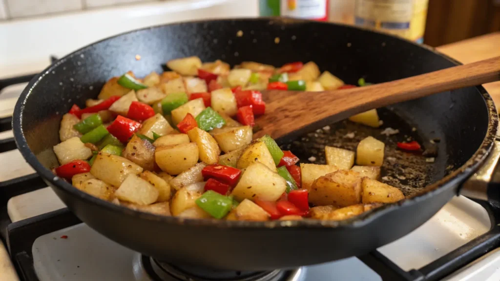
Q1. Hey, which is nearer the camera, the green bell pepper piece at <215, 204> or the red bell pepper piece at <98, 106>? Tell me briefly.
A1. The green bell pepper piece is nearer the lens.

Q2. Compute the depth of the golden browned potato cube at <336, 189> in camera coordinates. Tell me briefly.
A2. Somewhere near 381 millimetres.

Q3. What's the depth to the diced potato at <259, 184>? Tell me briefly.
A3. It's roughly 374 millimetres from the lens.

Q4. what length is the red bell pepper piece at <98, 106>
Tell me briefly.
A4. Maybe 34 millimetres.

Q5. What would you say the width of the diced potato at <259, 184> is? Tell me briefly.
A5. I'd say 28 millimetres.

